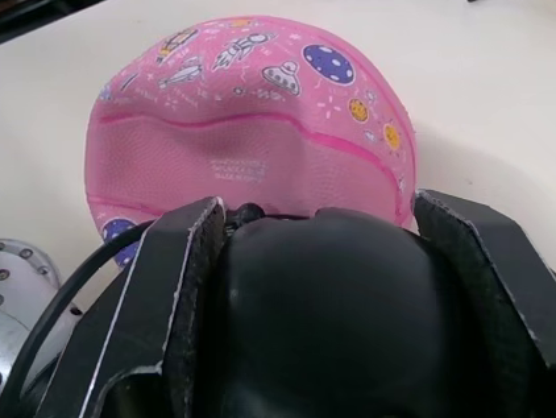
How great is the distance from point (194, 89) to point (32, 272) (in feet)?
0.380

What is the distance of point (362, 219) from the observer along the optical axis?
0.083 metres

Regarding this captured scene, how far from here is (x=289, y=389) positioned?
0.062 metres

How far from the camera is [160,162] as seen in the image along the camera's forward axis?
242 millimetres

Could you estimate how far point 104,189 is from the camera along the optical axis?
0.856 ft

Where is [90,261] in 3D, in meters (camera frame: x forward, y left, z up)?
(0.186, 0.068, -0.019)

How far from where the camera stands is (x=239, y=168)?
0.226 meters

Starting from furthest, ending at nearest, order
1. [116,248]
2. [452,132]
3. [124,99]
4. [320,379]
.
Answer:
[452,132]
[124,99]
[116,248]
[320,379]

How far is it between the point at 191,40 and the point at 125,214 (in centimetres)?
9.2

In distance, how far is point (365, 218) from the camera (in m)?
0.084

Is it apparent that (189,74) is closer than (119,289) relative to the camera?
No

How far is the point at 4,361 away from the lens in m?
0.213

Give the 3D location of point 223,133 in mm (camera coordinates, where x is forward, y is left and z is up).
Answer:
(224, 24, 33)

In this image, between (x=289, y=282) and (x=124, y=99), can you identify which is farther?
(x=124, y=99)

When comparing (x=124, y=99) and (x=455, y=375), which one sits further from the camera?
(x=124, y=99)

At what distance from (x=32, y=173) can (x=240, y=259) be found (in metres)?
0.427

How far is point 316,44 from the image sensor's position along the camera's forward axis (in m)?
0.223

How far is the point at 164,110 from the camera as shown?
0.234 m

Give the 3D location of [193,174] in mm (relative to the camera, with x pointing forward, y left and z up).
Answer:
(236, 39, 16)

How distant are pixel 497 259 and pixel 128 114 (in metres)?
0.209

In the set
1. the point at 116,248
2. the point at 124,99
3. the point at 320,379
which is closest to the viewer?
the point at 320,379

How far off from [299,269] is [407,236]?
20 mm
